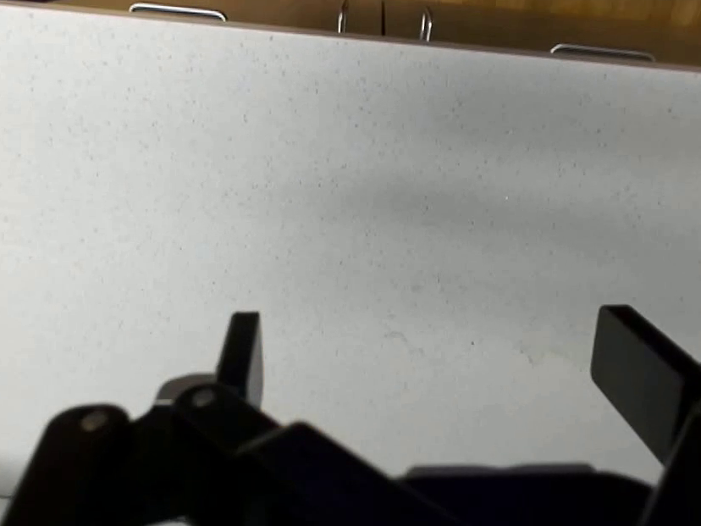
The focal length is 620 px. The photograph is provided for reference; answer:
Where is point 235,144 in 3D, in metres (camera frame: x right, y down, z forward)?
(-0.107, -0.110, 0.573)

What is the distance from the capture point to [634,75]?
53.6 cm

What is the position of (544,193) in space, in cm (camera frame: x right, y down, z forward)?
(17.8, -6.4, 58.6)

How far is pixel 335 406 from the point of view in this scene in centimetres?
71.3

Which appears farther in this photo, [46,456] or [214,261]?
[214,261]

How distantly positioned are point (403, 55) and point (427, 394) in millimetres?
365

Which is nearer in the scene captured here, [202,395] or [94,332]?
[202,395]

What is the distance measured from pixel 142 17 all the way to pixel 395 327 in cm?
38.3

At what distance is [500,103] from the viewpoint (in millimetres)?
550

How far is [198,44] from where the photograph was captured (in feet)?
1.753

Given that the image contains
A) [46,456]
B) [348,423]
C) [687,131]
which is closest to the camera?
[46,456]

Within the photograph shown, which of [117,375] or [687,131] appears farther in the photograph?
[117,375]

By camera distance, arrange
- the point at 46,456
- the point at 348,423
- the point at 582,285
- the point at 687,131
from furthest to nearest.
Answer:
the point at 348,423, the point at 582,285, the point at 687,131, the point at 46,456

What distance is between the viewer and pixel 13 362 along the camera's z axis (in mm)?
701

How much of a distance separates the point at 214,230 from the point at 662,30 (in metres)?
1.281

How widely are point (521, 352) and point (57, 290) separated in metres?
0.501

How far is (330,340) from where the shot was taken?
671 millimetres

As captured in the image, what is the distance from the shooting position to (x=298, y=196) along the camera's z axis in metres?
0.595

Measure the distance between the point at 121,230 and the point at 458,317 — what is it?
35.6cm

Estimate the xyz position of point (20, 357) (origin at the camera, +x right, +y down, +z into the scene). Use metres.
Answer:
(-0.383, 0.109, 0.696)

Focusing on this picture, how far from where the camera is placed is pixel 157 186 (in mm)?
594

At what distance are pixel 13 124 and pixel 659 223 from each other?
612 millimetres

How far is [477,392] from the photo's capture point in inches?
27.37
